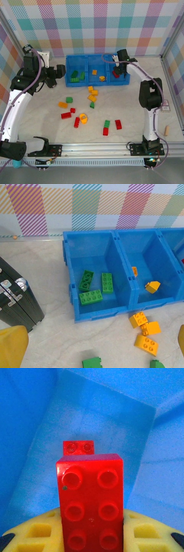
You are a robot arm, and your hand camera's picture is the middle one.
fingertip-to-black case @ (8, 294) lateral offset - 13.1 centimeters to the left
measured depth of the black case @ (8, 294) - 20.9 centimeters
